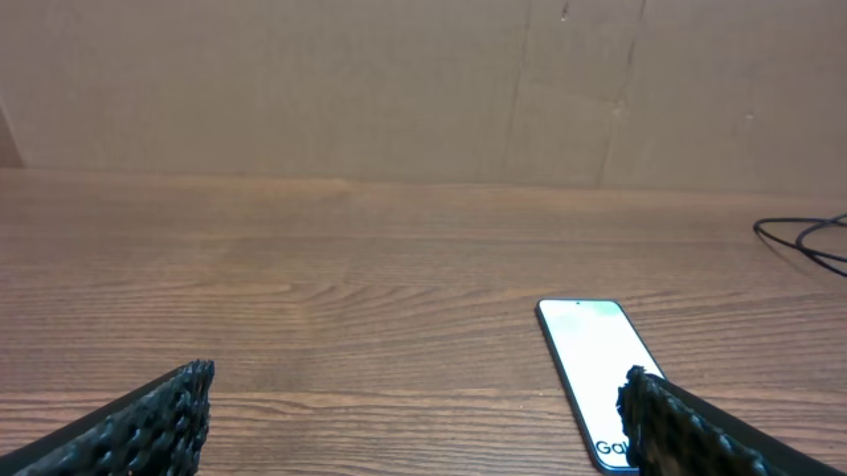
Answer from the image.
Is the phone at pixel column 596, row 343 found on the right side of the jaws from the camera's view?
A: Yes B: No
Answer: A
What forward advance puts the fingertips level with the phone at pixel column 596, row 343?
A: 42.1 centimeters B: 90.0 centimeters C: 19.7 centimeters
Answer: C
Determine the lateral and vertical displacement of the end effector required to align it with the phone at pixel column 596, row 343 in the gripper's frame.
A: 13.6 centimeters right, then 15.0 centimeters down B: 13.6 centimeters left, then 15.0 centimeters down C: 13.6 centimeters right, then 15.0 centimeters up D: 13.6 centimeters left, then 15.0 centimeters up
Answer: A
